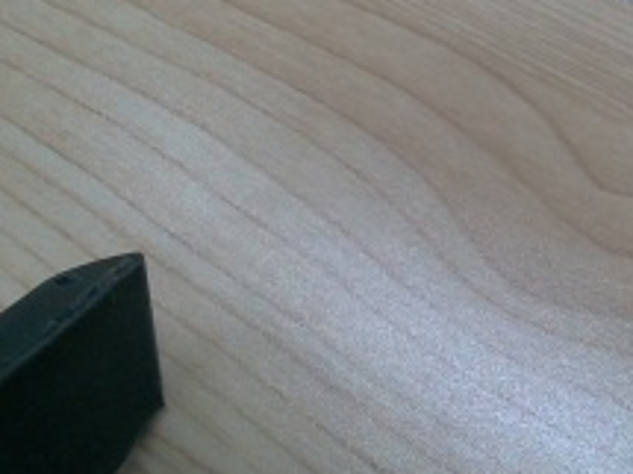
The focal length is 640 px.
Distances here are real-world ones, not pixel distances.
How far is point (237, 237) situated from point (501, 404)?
0.051m

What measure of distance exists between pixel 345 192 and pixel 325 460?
44mm

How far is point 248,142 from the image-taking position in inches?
4.69

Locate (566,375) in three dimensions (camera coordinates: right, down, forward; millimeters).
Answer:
(38, 21, 92)

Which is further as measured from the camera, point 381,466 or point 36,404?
point 381,466

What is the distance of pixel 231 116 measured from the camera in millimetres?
122

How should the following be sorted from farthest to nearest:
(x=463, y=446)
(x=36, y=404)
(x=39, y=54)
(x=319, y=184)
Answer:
(x=39, y=54)
(x=319, y=184)
(x=463, y=446)
(x=36, y=404)

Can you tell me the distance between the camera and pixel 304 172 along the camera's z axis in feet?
0.376

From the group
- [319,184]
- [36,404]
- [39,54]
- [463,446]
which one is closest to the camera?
[36,404]

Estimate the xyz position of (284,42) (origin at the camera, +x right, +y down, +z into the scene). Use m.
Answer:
(-0.006, -0.038, 0.129)

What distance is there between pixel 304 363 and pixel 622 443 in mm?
48

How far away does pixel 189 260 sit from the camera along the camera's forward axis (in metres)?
0.110

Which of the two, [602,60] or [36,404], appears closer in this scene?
[36,404]

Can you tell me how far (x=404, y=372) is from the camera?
0.096 m

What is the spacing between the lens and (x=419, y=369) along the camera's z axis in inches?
3.78

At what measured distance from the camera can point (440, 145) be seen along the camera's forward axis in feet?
0.372

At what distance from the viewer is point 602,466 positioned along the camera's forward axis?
0.086 meters

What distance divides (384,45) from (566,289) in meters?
0.060

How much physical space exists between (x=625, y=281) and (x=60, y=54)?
11.5 centimetres

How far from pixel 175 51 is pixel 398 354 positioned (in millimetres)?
76

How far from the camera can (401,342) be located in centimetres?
9.8

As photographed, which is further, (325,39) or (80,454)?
(325,39)

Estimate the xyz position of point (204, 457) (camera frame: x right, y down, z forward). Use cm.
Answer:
(-1.6, 3.2, 9.5)
